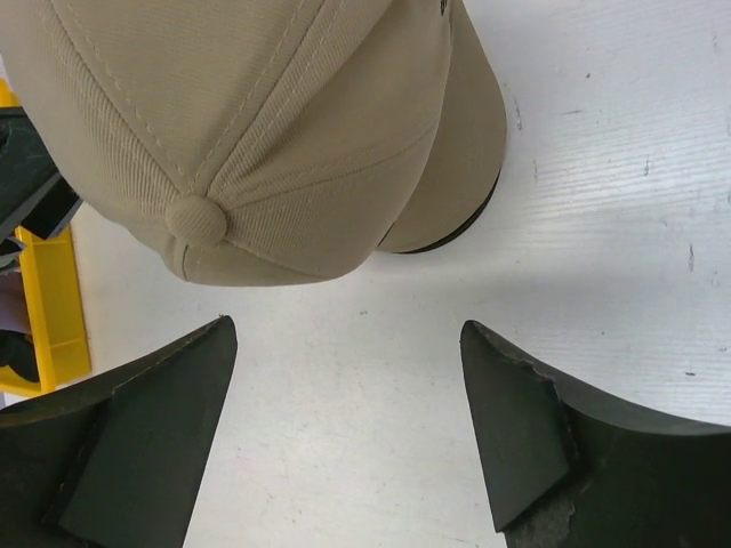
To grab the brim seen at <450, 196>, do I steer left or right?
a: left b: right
b: right
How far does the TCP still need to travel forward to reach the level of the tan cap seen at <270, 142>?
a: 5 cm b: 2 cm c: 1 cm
b: 2 cm
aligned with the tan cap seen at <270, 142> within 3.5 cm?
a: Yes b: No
b: No
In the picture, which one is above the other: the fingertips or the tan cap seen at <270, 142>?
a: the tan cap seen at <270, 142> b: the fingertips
a: the tan cap seen at <270, 142>
